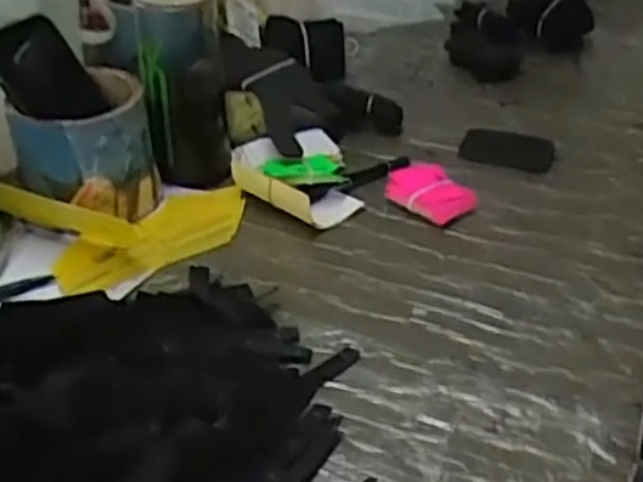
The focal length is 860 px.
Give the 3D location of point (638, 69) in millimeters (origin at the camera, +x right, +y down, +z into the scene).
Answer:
(363, -196, 966)

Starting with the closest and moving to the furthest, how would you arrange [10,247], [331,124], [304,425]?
[304,425], [10,247], [331,124]

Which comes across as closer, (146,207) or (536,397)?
(536,397)

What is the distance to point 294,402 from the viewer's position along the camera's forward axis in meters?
0.54

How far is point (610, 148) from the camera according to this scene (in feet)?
2.69

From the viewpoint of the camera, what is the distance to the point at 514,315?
62.3 cm

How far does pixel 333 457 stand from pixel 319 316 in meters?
0.13

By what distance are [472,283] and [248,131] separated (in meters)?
0.27

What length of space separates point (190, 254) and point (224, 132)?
157 millimetres

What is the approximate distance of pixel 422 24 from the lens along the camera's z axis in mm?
1093

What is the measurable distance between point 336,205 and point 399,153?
0.12m

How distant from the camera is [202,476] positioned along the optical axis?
473 millimetres

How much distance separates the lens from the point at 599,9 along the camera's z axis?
1173mm

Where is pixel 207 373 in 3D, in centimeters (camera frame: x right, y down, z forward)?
(-7.2, 8.3, 54.4)

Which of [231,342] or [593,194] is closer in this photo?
[231,342]

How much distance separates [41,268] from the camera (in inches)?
26.28

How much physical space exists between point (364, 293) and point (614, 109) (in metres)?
0.41

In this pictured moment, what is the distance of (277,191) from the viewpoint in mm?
696

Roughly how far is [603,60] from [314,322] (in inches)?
22.77

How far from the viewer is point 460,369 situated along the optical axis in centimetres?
57.1

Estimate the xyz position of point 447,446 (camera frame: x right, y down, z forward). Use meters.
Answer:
(0.077, 0.125, 0.518)

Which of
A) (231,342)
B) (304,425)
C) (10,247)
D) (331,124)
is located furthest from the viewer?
(331,124)

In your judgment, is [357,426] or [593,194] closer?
[357,426]
